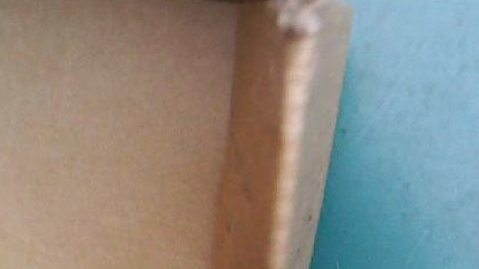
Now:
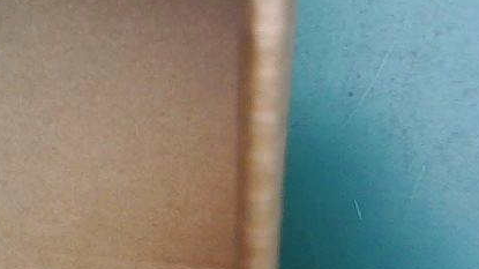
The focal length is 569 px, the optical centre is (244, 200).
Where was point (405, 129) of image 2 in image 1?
[410, 183]
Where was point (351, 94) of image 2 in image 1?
[344, 131]
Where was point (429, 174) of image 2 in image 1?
[434, 241]
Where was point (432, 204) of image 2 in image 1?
out of view
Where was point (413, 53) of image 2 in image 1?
[429, 88]
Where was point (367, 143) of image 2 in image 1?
[362, 194]
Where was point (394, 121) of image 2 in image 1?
[397, 171]
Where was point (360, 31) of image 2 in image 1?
[365, 52]
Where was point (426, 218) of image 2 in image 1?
out of view
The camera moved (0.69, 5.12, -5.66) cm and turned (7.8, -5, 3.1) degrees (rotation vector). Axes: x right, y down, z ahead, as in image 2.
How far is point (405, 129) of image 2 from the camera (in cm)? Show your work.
Same point in image 1: (410, 183)
Lens distortion: small
Corrected for the turn = (410, 183) rotated by (-7.8, 5, -3.1) degrees = (467, 251)
Shift in y = 251 - 129 = 122 px
Pixels from centre = 251 - 200 = 51 px
Depth = (focal length × move down - pixels from centre × move ahead) / shift = (569 × 5.12 - 51 × (-5.66)) / 122 = (2913.28 - (-288.66)) / 122 = 3201.94 / 122 = 26.2 cm
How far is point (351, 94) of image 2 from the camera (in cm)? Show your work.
Same point in image 1: (344, 131)
Lens distortion: small
Corrected for the turn = (344, 131) rotated by (-7.8, 5, -3.1) degrees = (393, 202)
Shift in y = 202 - 94 = 108 px
Pixels from centre = 202 - 200 = 2 px
Depth = (focal length × move down - pixels from centre × move ahead) / shift = (569 × 5.12 - 2 × (-5.66)) / 108 = (2913.28 - (-11.32)) / 108 = 2924.6 / 108 = 27.1 cm
